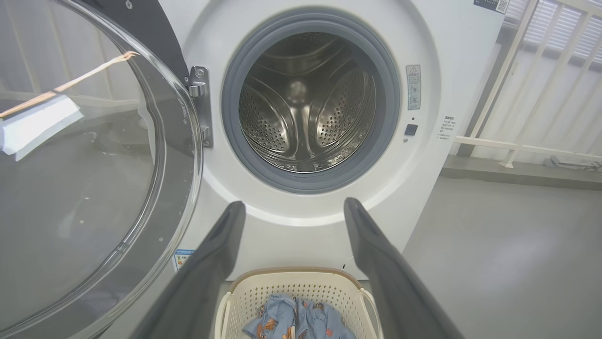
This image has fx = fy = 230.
**Question:** dist the point at (428, 94) to the point at (502, 202)? Answer in millimetres. Answer in a sentence.
**Answer:** The distance of the point at (428, 94) from the point at (502, 202) is about 1069 mm.

**Question:** distance camera the point at (502, 202)
Answer in millimetres. Answer in a sentence.
**Answer:** From the lens, the point at (502, 202) is about 1101 mm away.

**Question:** So how far away from us is the point at (183, 41) in this picture? Answer in millimetres. Answer in a sentence.
**Answer:** The camera is separated from the point at (183, 41) by 311 mm.

**Question:** Compare the point at (428, 94) with the point at (258, 18): which one is closer to the camera? Answer in a sentence.
**Answer:** Of the point at (428, 94) and the point at (258, 18), the camera is closer to the point at (258, 18).

**Question:** What distance separates the point at (561, 165) from the point at (183, 41)? Answer in millimetres. Answer in a sentence.
**Answer:** The straight-line distance between the point at (561, 165) and the point at (183, 41) is 1941 mm.

